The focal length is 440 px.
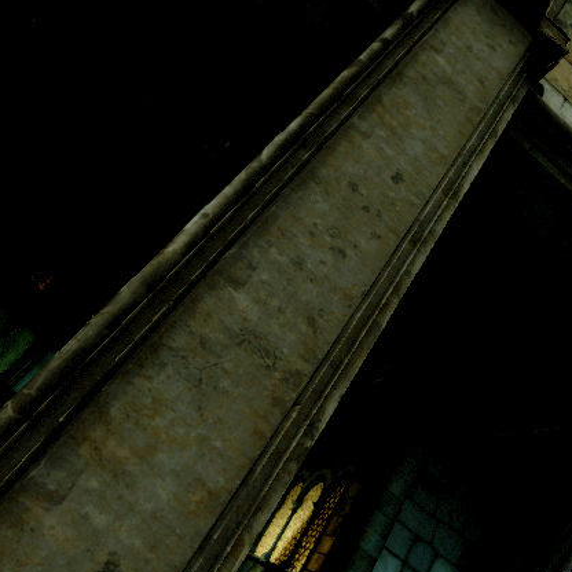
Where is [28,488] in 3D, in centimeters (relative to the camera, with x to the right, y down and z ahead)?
(-66, 52, 102)

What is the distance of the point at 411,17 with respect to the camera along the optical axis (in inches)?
113

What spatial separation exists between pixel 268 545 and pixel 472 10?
9.24 metres

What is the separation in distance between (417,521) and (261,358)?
580 cm

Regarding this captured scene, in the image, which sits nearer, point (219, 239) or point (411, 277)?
point (219, 239)

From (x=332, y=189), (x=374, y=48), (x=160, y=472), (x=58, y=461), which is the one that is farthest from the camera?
(x=374, y=48)

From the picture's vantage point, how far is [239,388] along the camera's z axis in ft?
4.43

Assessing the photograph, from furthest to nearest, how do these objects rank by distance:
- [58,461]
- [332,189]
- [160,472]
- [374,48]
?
[374,48], [332,189], [160,472], [58,461]

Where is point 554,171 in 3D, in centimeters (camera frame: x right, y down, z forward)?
(185, -76, 330)

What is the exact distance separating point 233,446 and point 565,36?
127 inches

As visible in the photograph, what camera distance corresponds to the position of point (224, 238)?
173 cm

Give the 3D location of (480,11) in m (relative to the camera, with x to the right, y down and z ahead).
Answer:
(1.10, -1.54, 2.84)

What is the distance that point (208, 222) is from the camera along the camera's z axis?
5.78ft

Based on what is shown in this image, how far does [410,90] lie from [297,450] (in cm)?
178

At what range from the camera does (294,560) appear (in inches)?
275

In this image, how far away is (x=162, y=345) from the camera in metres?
1.31

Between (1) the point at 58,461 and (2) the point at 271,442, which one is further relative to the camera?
(2) the point at 271,442

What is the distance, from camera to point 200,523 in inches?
44.9

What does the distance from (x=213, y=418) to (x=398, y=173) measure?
135cm

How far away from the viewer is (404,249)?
2079 millimetres

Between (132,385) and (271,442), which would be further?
(271,442)

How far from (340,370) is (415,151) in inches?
42.9

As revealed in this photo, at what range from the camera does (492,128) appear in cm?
277
